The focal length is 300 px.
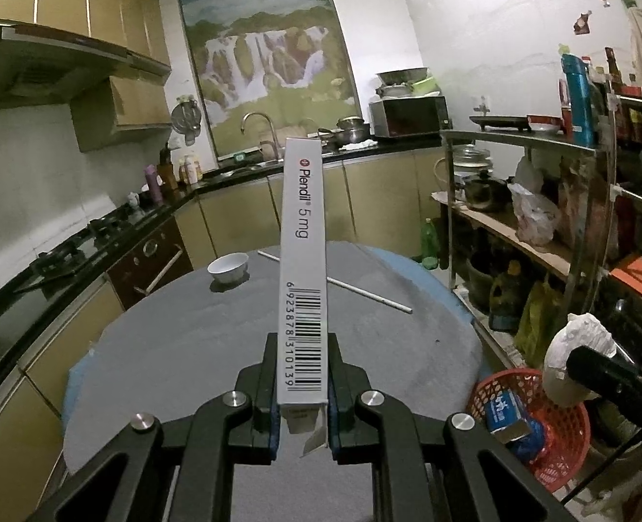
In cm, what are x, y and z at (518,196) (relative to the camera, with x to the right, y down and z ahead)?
(56.4, -18.1, 69.7)

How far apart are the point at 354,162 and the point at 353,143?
0.751ft

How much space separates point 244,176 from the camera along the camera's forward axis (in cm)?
161.0

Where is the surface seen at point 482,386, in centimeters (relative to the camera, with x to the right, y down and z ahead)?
(27.2, 20.5, 41.2)

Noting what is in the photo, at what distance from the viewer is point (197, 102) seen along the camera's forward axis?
1872 millimetres

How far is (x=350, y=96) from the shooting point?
1998mm

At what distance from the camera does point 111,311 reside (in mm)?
734

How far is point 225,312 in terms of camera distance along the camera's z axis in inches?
26.41

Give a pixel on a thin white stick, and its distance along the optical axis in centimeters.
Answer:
[345,285], 67.8 centimeters

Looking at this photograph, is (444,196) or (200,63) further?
(200,63)

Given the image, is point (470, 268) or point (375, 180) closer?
point (470, 268)

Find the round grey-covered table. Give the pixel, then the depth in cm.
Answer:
(200, 349), 55.9 cm

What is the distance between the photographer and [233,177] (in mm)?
1634

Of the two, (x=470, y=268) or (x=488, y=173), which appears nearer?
(x=488, y=173)

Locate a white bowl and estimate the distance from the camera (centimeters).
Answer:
(228, 266), 81.3 centimeters

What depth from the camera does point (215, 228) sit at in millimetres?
1720

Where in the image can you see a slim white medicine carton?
(303,272)

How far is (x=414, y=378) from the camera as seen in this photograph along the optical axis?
0.41 metres

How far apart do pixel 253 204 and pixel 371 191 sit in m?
0.69

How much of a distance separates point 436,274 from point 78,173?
221.4 centimetres

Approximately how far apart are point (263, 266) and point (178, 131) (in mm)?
1727
